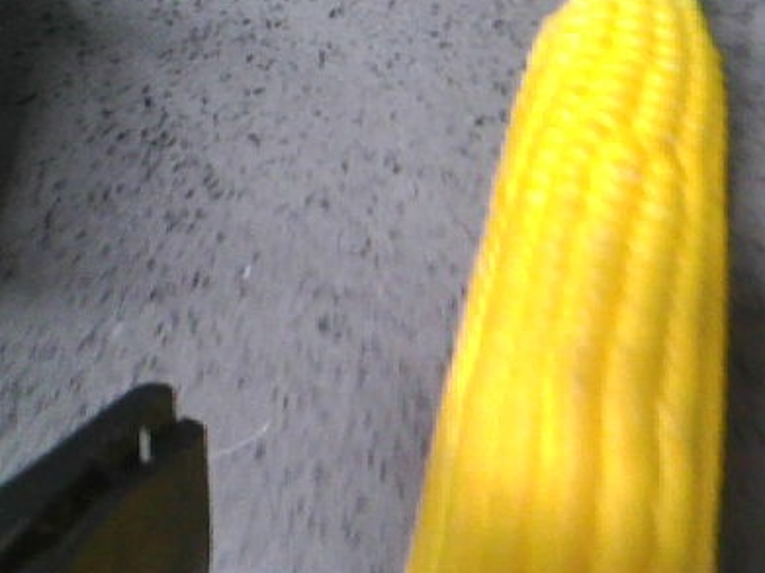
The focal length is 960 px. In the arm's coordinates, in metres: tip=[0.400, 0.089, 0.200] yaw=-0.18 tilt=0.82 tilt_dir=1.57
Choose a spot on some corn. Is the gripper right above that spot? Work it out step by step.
Corn: at (564, 556)
Going straight down, the gripper lands at: (566, 491)
Offset right in the image ≈ -0.001 m
Offset up in the image ≈ -0.009 m
Image right, in the arm's axes = (cos(yaw), sin(yaw)) = (cos(-0.18), sin(-0.18)) = (0.984, -0.179)
Image up, in the arm's axes = (-sin(yaw), cos(yaw)) = (0.179, 0.984)
Move = offset right · image right + offset up · image up = -0.001 · (0.984, -0.179) + (-0.009) · (0.179, 0.984) = (-0.003, -0.009) m
Target = tip + move = (0.400, 0.089) + (-0.003, -0.009) = (0.397, 0.080) m
Length of the move = √((-0.003)² + (-0.009)²) = 0.009 m
Lined up (within 0.02 m)? 0.009 < 0.02, so yes
